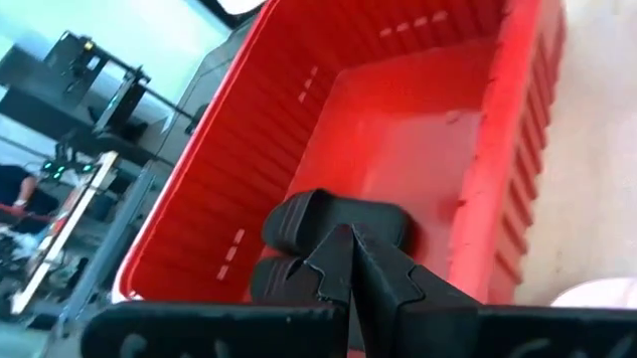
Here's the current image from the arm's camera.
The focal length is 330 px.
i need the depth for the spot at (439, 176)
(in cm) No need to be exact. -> 44
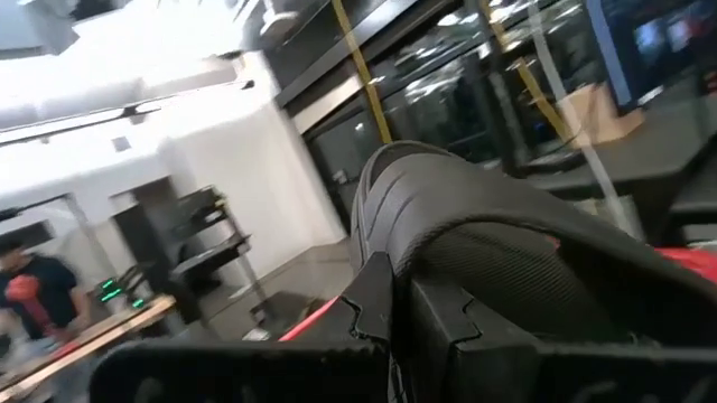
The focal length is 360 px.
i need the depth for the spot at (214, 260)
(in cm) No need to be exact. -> 293
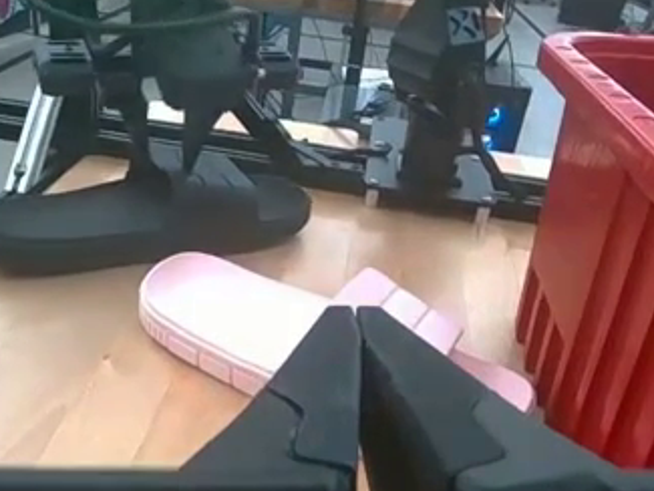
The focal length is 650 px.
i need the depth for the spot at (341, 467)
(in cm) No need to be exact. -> 6
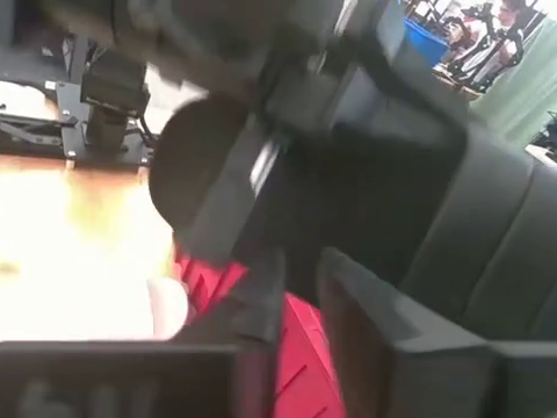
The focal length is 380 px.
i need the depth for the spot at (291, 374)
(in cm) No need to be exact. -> 30
